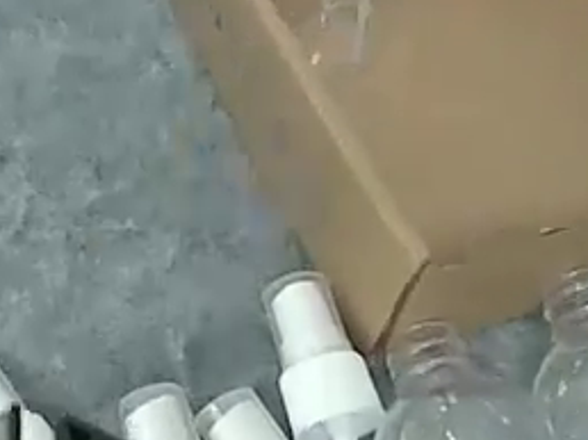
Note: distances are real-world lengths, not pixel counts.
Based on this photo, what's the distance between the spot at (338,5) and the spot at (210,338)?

16.1 cm

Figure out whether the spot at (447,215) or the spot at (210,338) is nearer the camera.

the spot at (210,338)

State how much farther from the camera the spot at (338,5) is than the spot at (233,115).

5.8 cm

